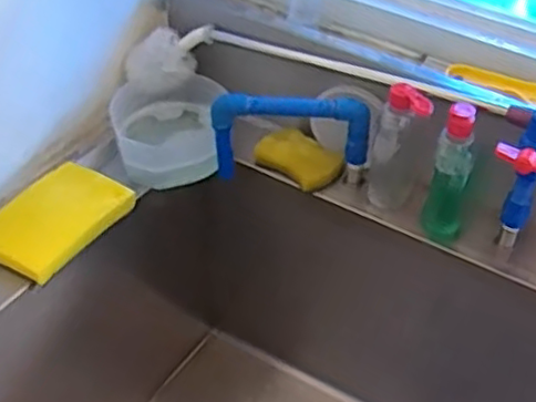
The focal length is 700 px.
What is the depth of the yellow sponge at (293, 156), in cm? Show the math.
Edge pixels: (262, 137), (338, 179)
True size ≈ 11.0 cm
Size in the image = √((338 - 262)² + (179 - 137)²) = 87 px
Depth = focal length × true size / size in the image = 700 × 11.0 / 87 = 88.5 cm
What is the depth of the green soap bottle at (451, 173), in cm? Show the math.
Edge pixels: (465, 102), (436, 242)
True size ≈ 16.2 cm
Size in the image = √((465 - 436)² + (242 - 102)²) = 143 px
Depth = focal length × true size / size in the image = 700 × 16.2 / 143 = 79.3 cm
